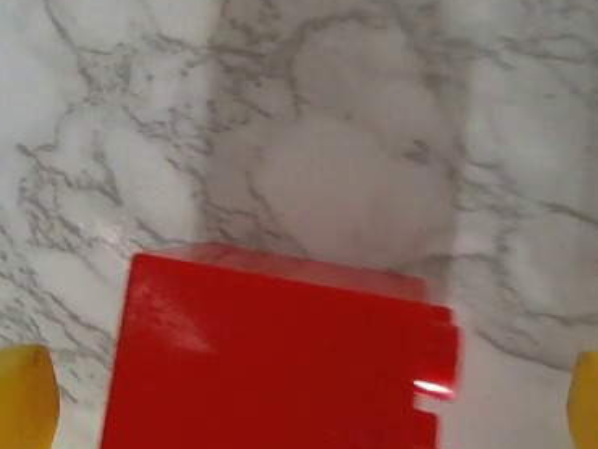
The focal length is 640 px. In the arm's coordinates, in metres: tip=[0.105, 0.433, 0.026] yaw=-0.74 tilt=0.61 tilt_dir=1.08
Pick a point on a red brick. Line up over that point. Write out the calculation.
Red brick: at (278, 383)
Going straight down, the gripper lands at: (314, 383)
Gap right in the picture ~ -0.001 m
Gap up in the picture ~ 0.004 m
Picture right, in the arm's axes = (cos(yaw), sin(yaw)) = (cos(-0.74), sin(-0.74)) = (0.738, -0.674)
Picture up, in the arm's axes = (-sin(yaw), cos(yaw)) = (0.674, 0.738)
Move = gap right * picture right + gap up * picture up = -0.001 * (0.738, -0.674) + 0.004 * (0.674, 0.738) = (0.002, 0.004) m
Target = tip + move = (0.105, 0.433) + (0.002, 0.004) = (0.107, 0.437) m
Distance to move = sqrt(0.002**2 + 0.004**2) = 0.004 m
Lined up to begin with (within 0.02 m)? 0.004 < 0.02, so yes
